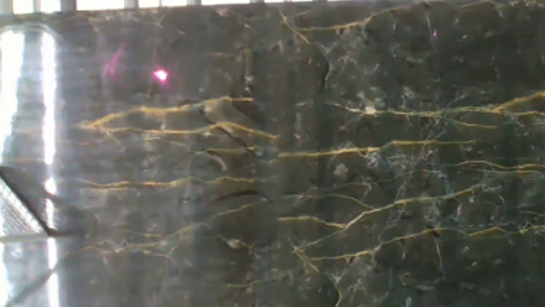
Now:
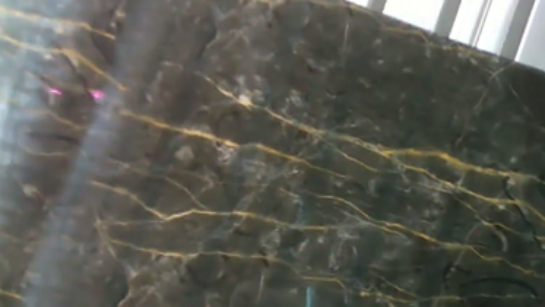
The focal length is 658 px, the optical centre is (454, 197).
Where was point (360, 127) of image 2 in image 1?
[468, 97]
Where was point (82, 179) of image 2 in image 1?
[270, 219]
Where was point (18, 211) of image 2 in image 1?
[231, 262]
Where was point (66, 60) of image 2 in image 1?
[222, 131]
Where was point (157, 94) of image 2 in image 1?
[302, 131]
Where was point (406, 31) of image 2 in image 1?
[476, 2]
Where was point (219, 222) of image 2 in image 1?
[388, 215]
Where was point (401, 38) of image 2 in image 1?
[474, 10]
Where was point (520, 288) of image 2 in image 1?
out of view
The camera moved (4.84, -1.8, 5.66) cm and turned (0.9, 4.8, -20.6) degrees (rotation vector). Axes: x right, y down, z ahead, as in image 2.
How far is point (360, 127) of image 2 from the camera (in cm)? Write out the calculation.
In image 1: (468, 97)
Lens distortion: small
Without the rotation = (468, 97) rotated by (-0.9, -4.8, 20.6) degrees = (446, 109)
Shift in x = 446 - 360 = 86 px
Pixels from centre = 446 - 454 = -8 px
Depth = (focal length * move right - pixels from centre * move ahead) / shift = (658 * 4.84 - (-8) * 5.66) / 86 = (3184.72 - (-45.28)) / 86 = 3230 / 86 = 37.6 cm
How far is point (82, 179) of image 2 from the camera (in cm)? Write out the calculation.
In image 1: (270, 219)
Lens distortion: small
Without the rotation = (270, 219) rotated by (-0.9, -4.8, 20.6) degrees = (213, 152)
Shift in x = 213 - 82 = 131 px
Pixels from centre = 213 - 454 = -241 px
Depth = (focal length * move right - pixels from centre * move ahead) / shift = (658 * 4.84 - (-241) * 5.66) / 131 = (3184.72 - (-1364.06)) / 131 = 4548.78 / 131 = 34.7 cm
